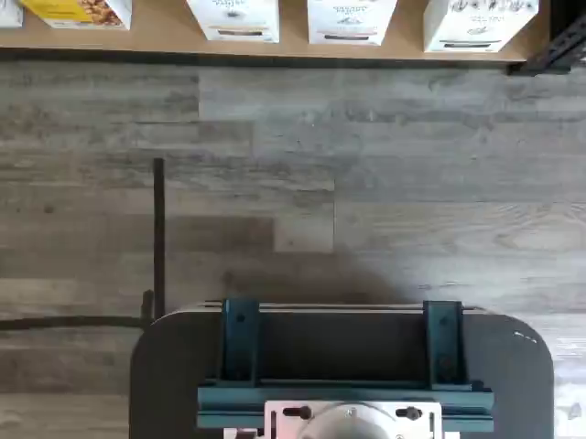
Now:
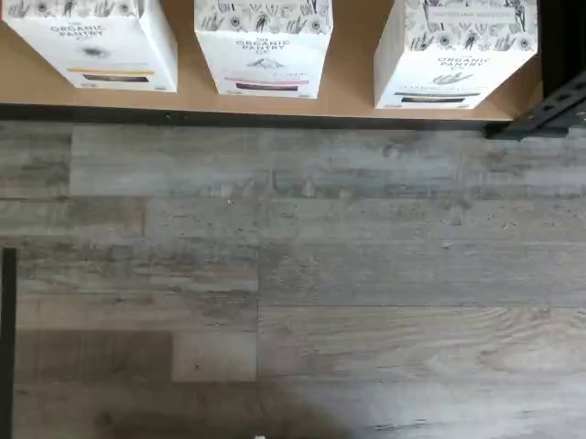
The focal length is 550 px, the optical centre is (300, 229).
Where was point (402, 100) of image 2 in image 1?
[444, 45]
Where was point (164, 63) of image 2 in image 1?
[275, 21]
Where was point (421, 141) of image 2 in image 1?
[458, 77]
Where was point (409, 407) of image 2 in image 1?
[443, 273]
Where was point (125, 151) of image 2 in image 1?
[238, 87]
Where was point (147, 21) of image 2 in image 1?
out of view
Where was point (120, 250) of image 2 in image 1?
[235, 160]
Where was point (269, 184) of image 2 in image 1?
[342, 111]
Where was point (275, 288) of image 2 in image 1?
[346, 188]
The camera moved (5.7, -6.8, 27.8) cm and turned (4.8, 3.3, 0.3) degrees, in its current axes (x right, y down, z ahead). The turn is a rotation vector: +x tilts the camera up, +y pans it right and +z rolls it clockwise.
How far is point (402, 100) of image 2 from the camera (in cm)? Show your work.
Same point in image 1: (444, 45)
Lens distortion: small
With the camera's turn undone = (444, 45) rotated by (-4.8, -3.3, -0.3) degrees = (407, 96)
Parallax in x = 407 - 402 = 5 px, too small to triangulate
Depth by eye ≈ 63.6 cm
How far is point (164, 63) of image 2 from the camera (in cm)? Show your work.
Same point in image 1: (275, 21)
Lens distortion: small
With the camera's turn undone = (275, 21) rotated by (-4.8, -3.3, -0.3) degrees = (243, 72)
Parallax in x = 243 - 164 = 79 px
Pixels from centre = 243 - 300 = -57 px
Depth = (focal length * move right - pixels from centre * move ahead) / parallax = (550 * 5.7 - (-57) * 27.8) / 79 = (3135 - (-1584.6)) / 79 = 4719.6 / 79 = 59.7 cm
